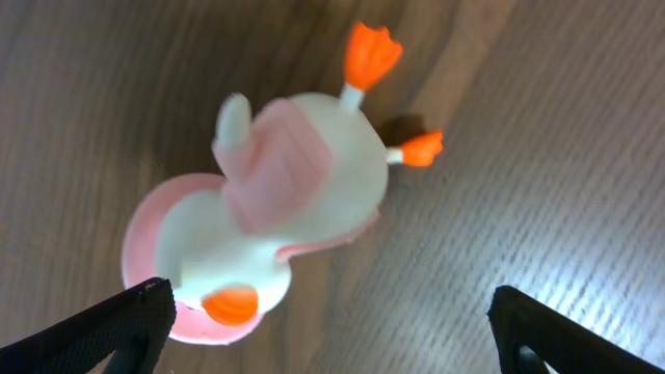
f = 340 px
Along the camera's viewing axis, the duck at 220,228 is 11.1cm out.
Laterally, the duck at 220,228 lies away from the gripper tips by 3.6cm left.
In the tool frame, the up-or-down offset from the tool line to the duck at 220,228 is 1.2cm up.
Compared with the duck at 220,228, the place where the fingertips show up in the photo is lower.
